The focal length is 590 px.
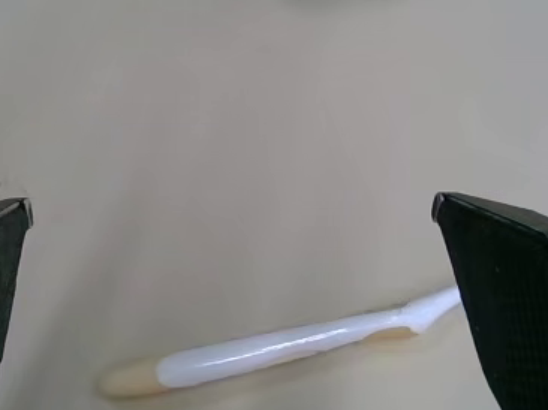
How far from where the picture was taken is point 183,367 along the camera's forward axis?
18.8 centimetres

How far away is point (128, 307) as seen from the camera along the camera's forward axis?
0.204 m

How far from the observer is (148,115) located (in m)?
0.249

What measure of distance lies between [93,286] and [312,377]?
81mm

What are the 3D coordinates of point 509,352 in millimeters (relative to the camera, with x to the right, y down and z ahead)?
(32, 20, 85)

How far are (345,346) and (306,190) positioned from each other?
0.061 meters

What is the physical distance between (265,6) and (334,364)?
0.174 m

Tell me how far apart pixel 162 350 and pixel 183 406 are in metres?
0.019

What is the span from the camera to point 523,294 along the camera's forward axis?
8.1cm

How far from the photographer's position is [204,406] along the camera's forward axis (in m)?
0.190

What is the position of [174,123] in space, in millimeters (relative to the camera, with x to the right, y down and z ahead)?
(-42, -35, 247)

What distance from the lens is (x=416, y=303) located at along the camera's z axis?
20.2 cm

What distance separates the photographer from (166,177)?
233 millimetres

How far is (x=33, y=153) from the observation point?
23.8 cm

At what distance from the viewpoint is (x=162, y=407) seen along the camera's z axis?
0.619ft

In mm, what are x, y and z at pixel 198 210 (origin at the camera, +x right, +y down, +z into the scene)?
(-29, 2, 226)
